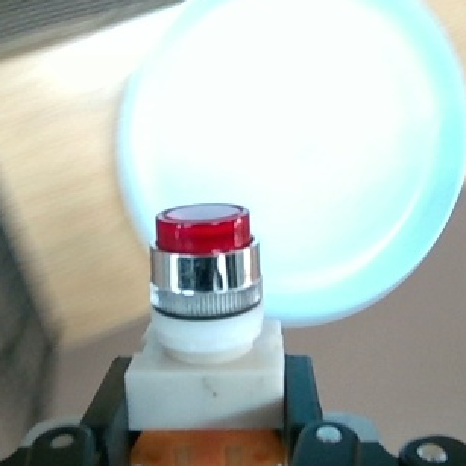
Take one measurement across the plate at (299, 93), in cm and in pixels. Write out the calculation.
Real size ≈ 18.4 cm
Edge pixels: (159, 42), (447, 218)
Size in the image = √((447 - 159)² + (218 - 42)²) = 338 px
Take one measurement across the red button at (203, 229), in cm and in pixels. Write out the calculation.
Real size ≈ 2.3 cm
Edge pixels: (157, 229), (249, 229)
Size in the image = 249 - 157 = 92 px
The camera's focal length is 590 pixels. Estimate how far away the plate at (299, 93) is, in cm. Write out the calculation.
Distance from the camera = focal length × real size / size in the image = 590 × 18.4 / 338 = 32.1 cm
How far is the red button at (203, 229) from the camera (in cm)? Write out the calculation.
Distance from the camera = focal length × real size / size in the image = 590 × 2.3 / 92 = 14.8 cm
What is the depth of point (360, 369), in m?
0.516
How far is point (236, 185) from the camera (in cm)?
31.6
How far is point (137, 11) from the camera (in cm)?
30.0
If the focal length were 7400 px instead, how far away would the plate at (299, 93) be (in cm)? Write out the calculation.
Distance from the camera = focal length × real size / size in the image = 7400 × 18.4 / 338 = 402.8 cm
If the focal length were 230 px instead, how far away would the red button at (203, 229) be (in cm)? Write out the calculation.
Distance from the camera = focal length × real size / size in the image = 230 × 2.3 / 92 = 5.8 cm
